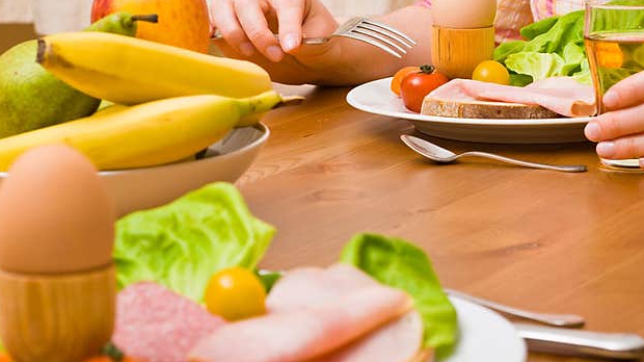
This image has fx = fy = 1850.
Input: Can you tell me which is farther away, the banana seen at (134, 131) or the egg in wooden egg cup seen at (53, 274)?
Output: the banana
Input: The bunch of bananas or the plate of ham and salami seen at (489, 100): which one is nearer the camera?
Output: The bunch of bananas is closest.
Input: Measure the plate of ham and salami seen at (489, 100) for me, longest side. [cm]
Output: 16.9 cm, roughly.
